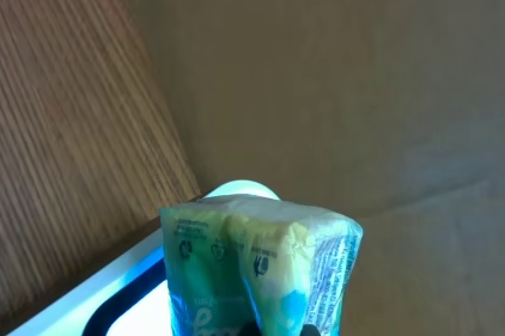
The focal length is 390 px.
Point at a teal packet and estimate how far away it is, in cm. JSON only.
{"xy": [261, 252], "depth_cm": 8.4}
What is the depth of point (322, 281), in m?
0.099
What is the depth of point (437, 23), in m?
0.186
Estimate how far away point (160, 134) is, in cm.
23.2
